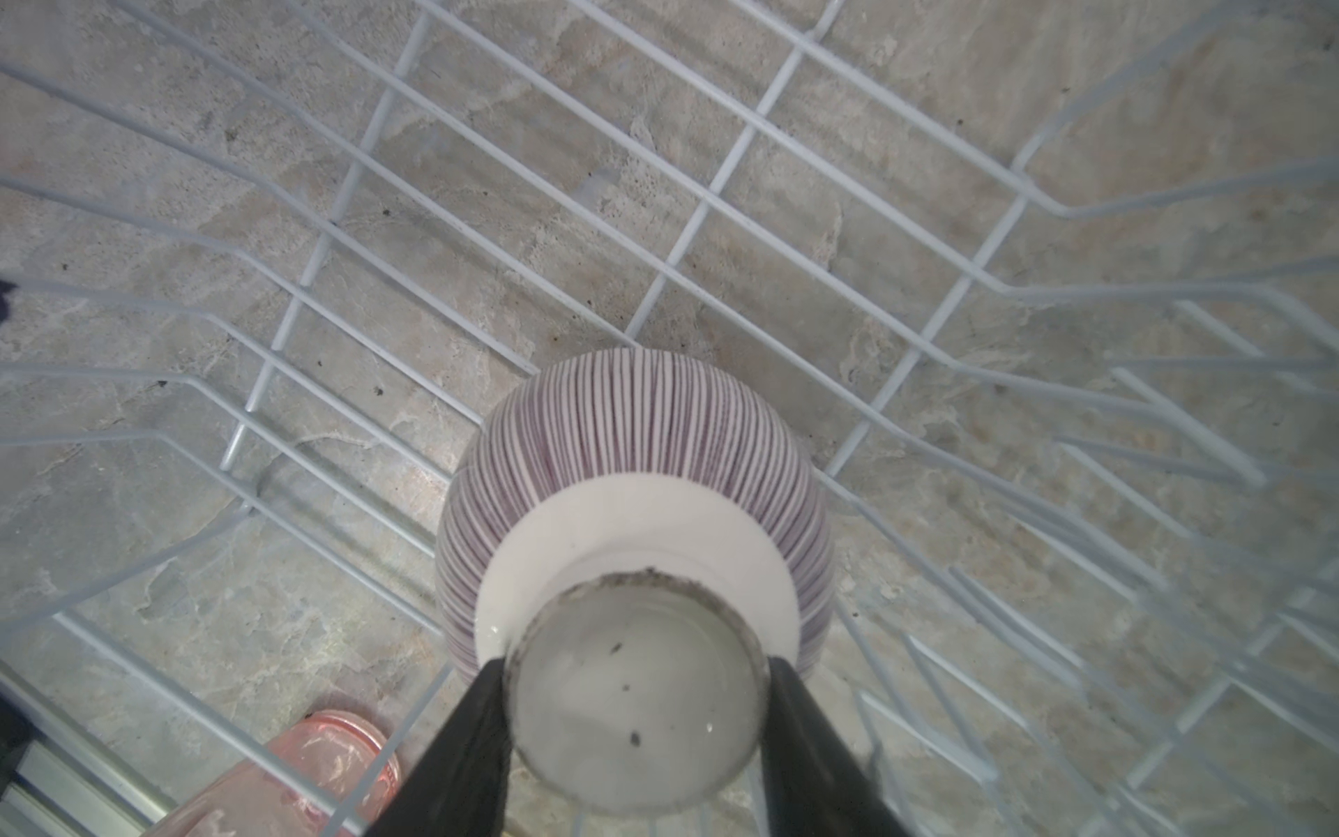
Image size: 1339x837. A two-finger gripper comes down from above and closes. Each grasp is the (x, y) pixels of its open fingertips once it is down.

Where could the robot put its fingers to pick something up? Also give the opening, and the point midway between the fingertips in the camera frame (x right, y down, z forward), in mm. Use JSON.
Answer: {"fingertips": [[853, 263], [900, 193]], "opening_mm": 26, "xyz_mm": [85, -62, 164]}

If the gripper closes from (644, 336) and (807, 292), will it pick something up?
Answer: No

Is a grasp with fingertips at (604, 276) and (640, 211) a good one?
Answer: Yes

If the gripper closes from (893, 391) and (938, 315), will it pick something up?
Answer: Yes

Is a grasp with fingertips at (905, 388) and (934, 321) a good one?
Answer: Yes

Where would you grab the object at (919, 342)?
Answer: [[919, 400], [953, 327]]

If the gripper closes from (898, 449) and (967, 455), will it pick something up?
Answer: No

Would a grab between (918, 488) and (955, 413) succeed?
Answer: Yes

